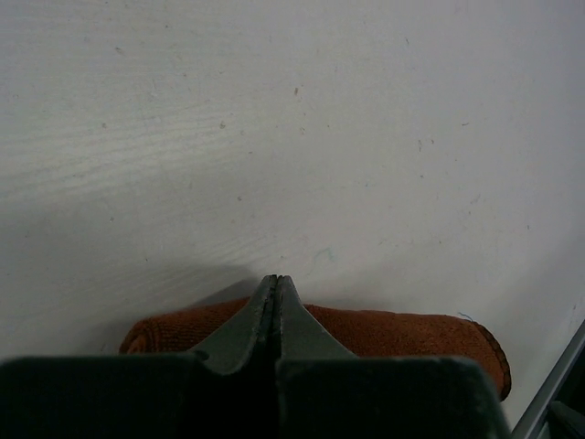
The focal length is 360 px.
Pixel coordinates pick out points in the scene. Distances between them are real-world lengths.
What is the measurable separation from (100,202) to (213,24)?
85 millimetres

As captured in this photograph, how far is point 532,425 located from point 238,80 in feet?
1.309

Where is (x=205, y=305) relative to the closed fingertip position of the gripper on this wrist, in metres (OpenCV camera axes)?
(-0.029, 0.009, -0.007)

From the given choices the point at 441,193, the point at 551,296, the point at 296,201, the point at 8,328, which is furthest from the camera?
the point at 551,296

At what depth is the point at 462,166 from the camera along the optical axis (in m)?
0.263

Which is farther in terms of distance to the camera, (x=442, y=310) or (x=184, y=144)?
(x=442, y=310)

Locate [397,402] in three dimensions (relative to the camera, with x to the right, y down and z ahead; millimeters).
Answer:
(9, 16, 31)

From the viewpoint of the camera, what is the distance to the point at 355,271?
194mm

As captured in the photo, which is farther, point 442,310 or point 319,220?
point 442,310

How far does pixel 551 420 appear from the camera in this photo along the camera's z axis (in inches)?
14.24

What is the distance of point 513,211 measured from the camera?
1.040ft

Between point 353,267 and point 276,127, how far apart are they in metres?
0.084

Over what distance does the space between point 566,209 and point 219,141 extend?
425 mm

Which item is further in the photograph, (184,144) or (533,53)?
(533,53)

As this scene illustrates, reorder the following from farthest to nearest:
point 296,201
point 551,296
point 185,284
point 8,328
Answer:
point 551,296, point 296,201, point 185,284, point 8,328

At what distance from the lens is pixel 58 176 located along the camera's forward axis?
112mm

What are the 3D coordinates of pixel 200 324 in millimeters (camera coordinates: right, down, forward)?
(-36, 38, 131)

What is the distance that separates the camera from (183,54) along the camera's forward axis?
137 millimetres

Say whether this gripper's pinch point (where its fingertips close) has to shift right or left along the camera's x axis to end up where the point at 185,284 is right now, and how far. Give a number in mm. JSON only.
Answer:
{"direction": "left", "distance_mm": 36}

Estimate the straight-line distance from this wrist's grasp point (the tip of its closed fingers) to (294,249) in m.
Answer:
0.025

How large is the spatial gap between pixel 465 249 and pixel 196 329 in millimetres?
213

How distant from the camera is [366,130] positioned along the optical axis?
0.200m

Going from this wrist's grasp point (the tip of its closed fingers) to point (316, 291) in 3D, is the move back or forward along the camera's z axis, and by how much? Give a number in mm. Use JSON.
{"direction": "forward", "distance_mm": 29}

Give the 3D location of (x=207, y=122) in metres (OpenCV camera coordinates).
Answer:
(-0.037, -0.040, 0.143)

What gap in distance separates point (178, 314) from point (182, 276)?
0.014 m

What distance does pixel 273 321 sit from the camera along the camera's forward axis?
96 mm

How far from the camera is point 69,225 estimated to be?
11.4 centimetres
